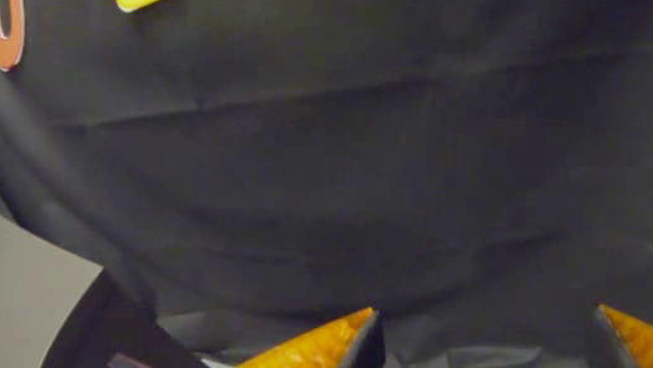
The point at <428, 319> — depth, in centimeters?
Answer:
Roughly 71.1 centimeters from the viewpoint.
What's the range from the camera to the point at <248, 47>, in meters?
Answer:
The camera is 0.443 meters from the point at <248, 47>.
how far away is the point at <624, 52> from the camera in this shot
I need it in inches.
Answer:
Roughly 13.0 inches from the viewpoint.
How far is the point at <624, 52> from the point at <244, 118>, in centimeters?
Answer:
~46.9 centimeters
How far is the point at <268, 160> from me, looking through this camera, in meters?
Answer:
The camera is 0.550 meters from the point at <268, 160>.
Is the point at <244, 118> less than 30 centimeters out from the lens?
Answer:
No
